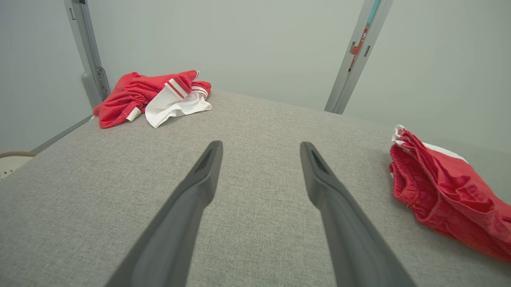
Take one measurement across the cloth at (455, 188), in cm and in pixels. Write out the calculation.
True size: about 8.5 cm
Endpoints: (434, 230), (469, 164)
Size in pixels = sqrt((469 - 434)^2 + (230 - 164)^2) = 75 px
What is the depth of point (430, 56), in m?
0.61
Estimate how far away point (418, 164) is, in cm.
24.6
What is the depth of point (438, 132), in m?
0.74
